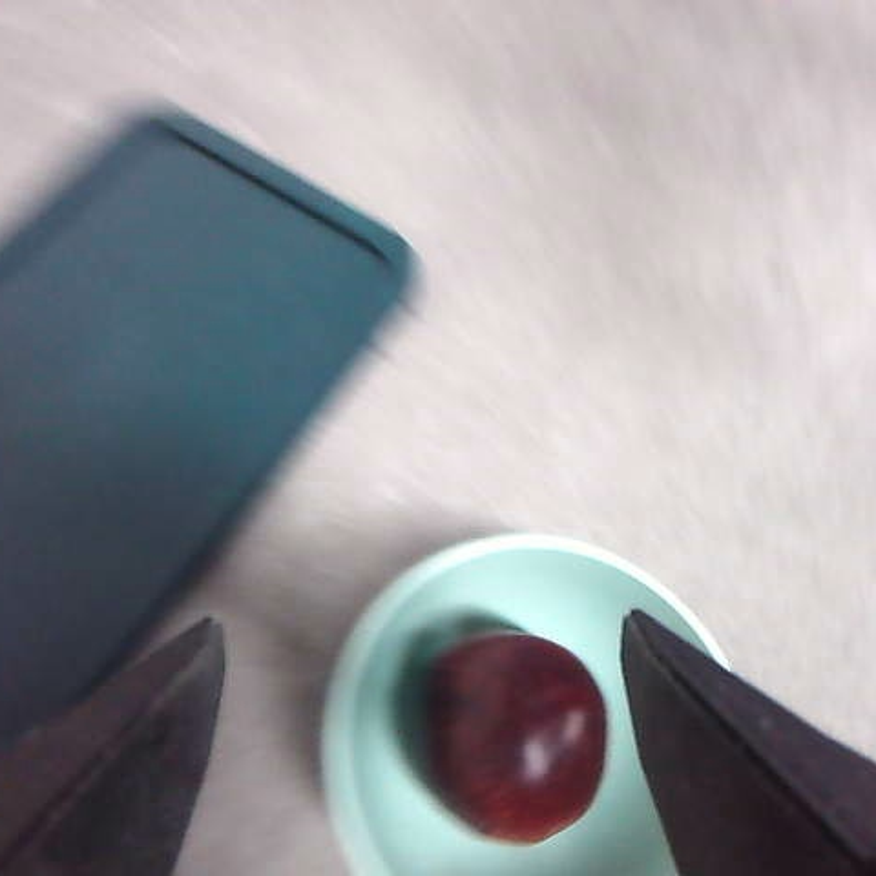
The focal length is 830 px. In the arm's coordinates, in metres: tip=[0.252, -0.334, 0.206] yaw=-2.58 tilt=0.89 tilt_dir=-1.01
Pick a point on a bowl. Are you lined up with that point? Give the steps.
Bowl: pixel (369, 730)
Going straight down, the gripper lands at: (430, 783)
Error right in the picture ≈ -0.020 m
Error up in the picture ≈ 0.019 m
Picture right, in the arm's axes = (cos(yaw), sin(yaw)) = (cos(-2.58), sin(-2.58)) = (-0.846, -0.533)
Picture up, in the arm's axes = (-sin(yaw), cos(yaw)) = (0.533, -0.846)
Move = error right · picture right + error up · picture up = -0.020 · (-0.846, -0.533) + 0.019 · (0.533, -0.846) = (0.027, -0.005) m
New position = tip + move = (0.252, -0.334) + (0.027, -0.005) = (0.279, -0.339) m
Length of the move = √(0.027² + (-0.005)²) = 0.027 m
Lined up (within 0.02 m)? 0.027 ≥ 0.02, so no
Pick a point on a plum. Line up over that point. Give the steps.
Plum: pixel (521, 734)
Going straight down, the gripper lands at: (430, 783)
Error right in the picture ≈ 0.025 m
Error up in the picture ≈ 0.009 m
Picture right, in the arm's axes = (cos(yaw), sin(yaw)) = (cos(-2.58), sin(-2.58)) = (-0.846, -0.533)
Picture up, in the arm's axes = (-sin(yaw), cos(yaw)) = (0.533, -0.846)
Move = error right · picture right + error up · picture up = 0.025 · (-0.846, -0.533) + 0.009 · (0.533, -0.846) = (-0.016, -0.021) m
New position = tip + move = (0.252, -0.334) + (-0.016, -0.021) = (0.236, -0.355) m
Length of the move = √((-0.016)² + (-0.021)²) = 0.026 m
Already lined up (within 0.02 m)? 0.026 ≥ 0.02, so no
